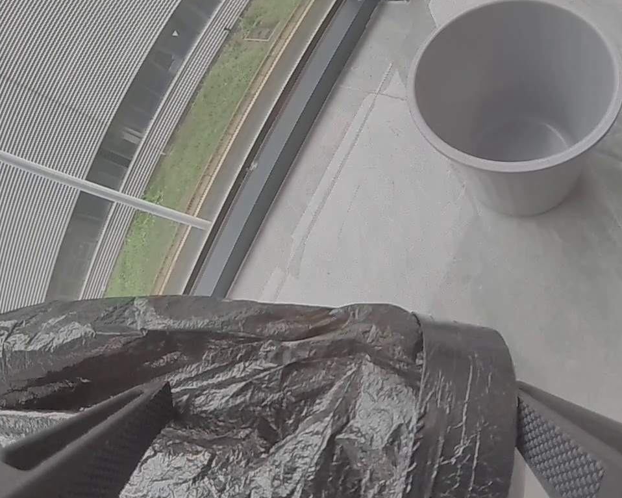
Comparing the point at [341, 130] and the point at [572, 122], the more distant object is the point at [341, 130].
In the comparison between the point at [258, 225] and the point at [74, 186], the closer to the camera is the point at [74, 186].
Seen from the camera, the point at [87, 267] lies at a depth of sixty centimetres.
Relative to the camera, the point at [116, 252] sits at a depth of sixty-four centimetres.
